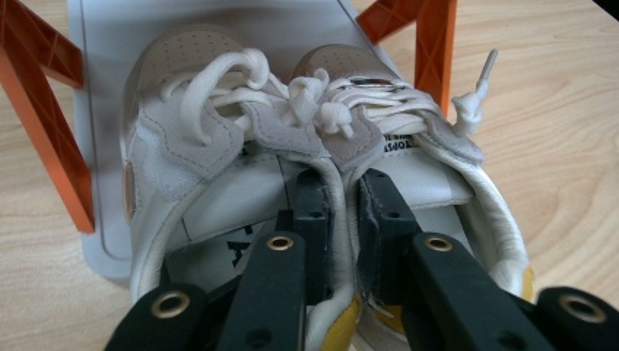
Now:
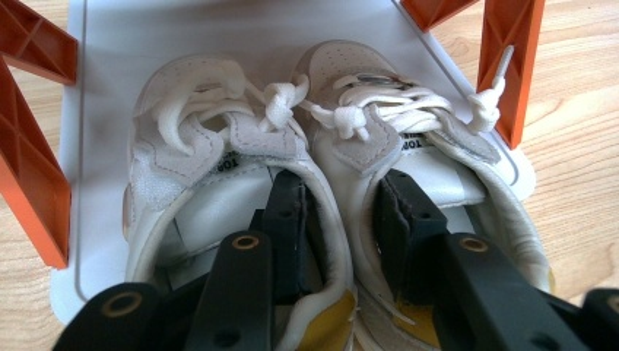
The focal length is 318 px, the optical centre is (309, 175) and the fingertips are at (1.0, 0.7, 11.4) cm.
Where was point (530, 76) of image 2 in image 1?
[448, 82]
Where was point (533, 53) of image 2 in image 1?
[449, 64]
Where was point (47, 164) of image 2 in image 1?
[73, 152]
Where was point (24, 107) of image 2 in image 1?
[57, 106]
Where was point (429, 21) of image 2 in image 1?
[378, 35]
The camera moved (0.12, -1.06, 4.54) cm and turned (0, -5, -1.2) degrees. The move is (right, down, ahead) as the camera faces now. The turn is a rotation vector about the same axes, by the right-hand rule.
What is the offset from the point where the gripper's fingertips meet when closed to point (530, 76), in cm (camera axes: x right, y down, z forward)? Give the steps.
Match in image 1: (448, 82)
Lens distortion: small
Corrected for the turn = (448, 82) rotated by (0, 5, 1.2) degrees = (484, 81)
Shift in x = 484 − 530 = -46 px
Pixels from centre = 484 − 309 = 175 px
Depth = (focal length × move right − pixels from centre × move ahead) ÷ shift = (318 × 0.12 − 175 × 4.54) ÷ (-46) = (38.16 − 794.5) ÷ (-46) = -756.34 ÷ (-46) = 16.4 cm
Right of the camera = (x − centre x) × depth ÷ focal length = (530 − 309) × 16.4 ÷ 318 = 11.4 cm
Down from the camera = (y − centre y) × depth ÷ focal length = (76 − 175) × 16.4 ÷ 318 = -5.1 cm
Offset = (right, down, depth) − fingertips = (11.4, -5.1, 16.4) − (1.0, 0.7, 11.4) = (10.4, -5.8, 5.0) cm
Between the fingers? no
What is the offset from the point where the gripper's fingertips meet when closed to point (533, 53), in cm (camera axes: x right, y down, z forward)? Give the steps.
Match in image 1: (449, 64)
Lens distortion: small
Corrected for the turn = (449, 64) rotated by (0, 5, 1.2) degrees = (486, 62)
Shift in x = 486 − 533 = -47 px
Pixels from centre = 486 − 309 = 177 px
Depth = (focal length × move right − pixels from centre × move ahead) ÷ shift = (318 × 0.12 − 177 × 4.54) ÷ (-47) = (38.16 − 803.58) ÷ (-47) = -765.42 ÷ (-47) = 16.3 cm
Right of the camera = (x − centre x) × depth ÷ focal length = (533 − 309) × 16.3 ÷ 318 = 11.5 cm
Down from the camera = (y − centre y) × depth ÷ focal length = (53 − 175) × 16.3 ÷ 318 = -6.3 cm
Offset = (right, down, depth) − fingertips = (11.5, -6.3, 16.3) − (1.0, 0.7, 11.4) = (10.5, -7.0, 4.9) cm
Between the fingers? no
